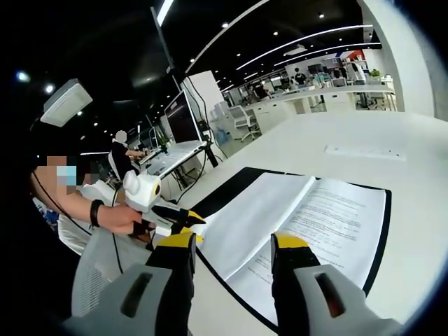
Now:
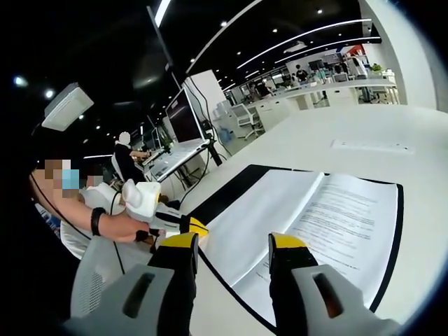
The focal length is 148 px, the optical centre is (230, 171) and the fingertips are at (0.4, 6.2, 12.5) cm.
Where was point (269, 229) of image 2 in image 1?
[262, 228]
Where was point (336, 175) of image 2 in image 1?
[327, 179]
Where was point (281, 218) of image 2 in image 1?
[273, 219]
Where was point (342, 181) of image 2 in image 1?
[332, 186]
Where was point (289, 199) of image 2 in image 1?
[281, 201]
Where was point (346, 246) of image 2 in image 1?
[333, 245]
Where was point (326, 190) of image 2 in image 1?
[316, 194]
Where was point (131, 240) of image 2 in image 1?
[128, 233]
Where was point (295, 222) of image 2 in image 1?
[285, 222]
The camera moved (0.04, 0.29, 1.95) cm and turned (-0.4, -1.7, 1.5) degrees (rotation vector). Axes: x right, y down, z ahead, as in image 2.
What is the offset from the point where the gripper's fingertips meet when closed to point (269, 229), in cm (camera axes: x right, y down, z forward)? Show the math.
Match in image 1: (262, 228)
Lens distortion: small
With the camera's turn undone = (262, 228) rotated by (0.4, 1.7, -1.5) degrees = (268, 226)
Disparity in y = 226 - 229 = -3 px, too small to triangulate
Depth by eye ~ 24.7 cm
Right of the camera ~ 7.1 cm
Down from the camera ~ 10.4 cm
Offset = (right, down, depth) - fingertips = (7.1, 10.4, 24.7) - (0.4, 6.2, 12.5) = (6.7, 4.2, 12.2) cm
Between the fingers? no
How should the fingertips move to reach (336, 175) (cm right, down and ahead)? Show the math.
Match in image 1: (327, 179)
Lens distortion: too large to triangulate
Depth by eye ~ 25.8 cm
Right of the camera ~ 22.6 cm
Down from the camera ~ 0.8 cm
Offset = (right, down, depth) - fingertips = (22.6, 0.8, 25.8) - (0.4, 6.2, 12.5) = (22.2, -5.4, 13.3) cm
Between the fingers? no
